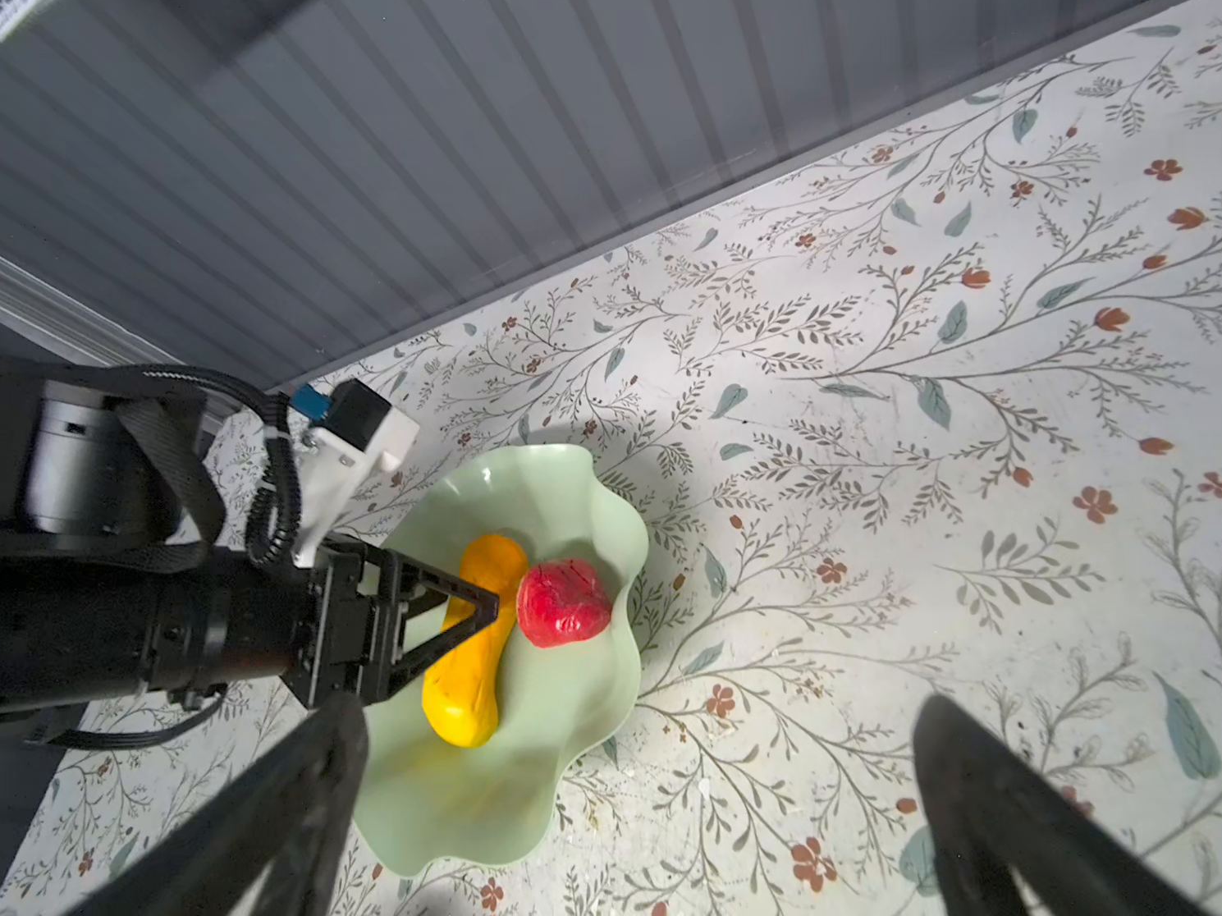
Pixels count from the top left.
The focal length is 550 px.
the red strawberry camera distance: 12.6 inches
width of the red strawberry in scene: 2.0 inches
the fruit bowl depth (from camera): 12.1 inches
